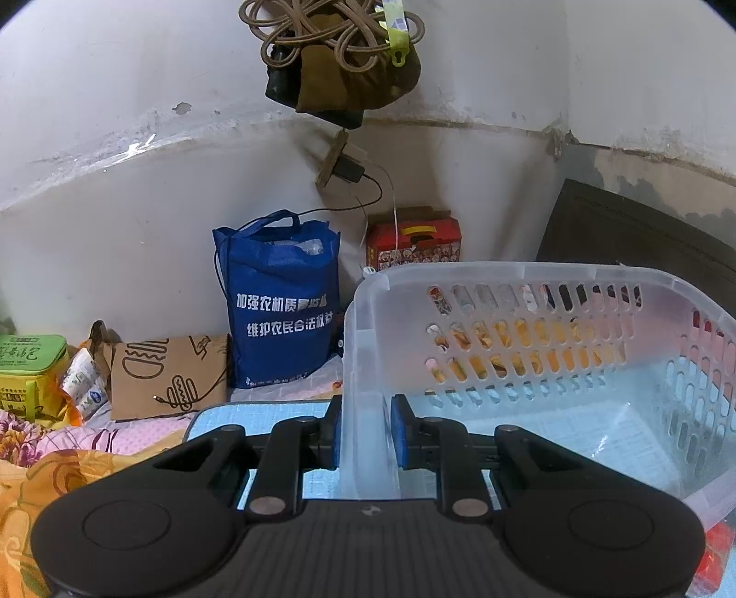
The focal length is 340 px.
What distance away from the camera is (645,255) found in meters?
0.733

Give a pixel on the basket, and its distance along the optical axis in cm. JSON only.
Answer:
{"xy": [529, 331], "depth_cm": 22.8}

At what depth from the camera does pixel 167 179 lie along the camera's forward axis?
22.71 inches

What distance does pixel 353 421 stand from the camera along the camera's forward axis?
4.63 inches

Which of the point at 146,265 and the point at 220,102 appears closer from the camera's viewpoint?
the point at 220,102

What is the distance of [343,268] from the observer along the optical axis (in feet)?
2.821

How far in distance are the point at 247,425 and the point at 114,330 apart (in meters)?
0.670

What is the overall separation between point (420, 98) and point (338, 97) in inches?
14.48

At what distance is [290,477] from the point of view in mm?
72

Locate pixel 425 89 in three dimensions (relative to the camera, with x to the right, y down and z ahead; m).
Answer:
(0.141, -0.596, 0.699)

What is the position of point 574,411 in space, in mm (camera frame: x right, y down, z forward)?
(172, 70, 244)

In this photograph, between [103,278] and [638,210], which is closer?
[103,278]

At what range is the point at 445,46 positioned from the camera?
0.646 metres

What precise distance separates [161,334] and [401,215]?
681 mm

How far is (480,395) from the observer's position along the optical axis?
0.248 m

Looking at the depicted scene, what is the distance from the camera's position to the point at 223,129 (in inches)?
22.68

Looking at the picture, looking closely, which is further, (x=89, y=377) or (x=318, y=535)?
(x=89, y=377)

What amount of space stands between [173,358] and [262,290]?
0.985 feet
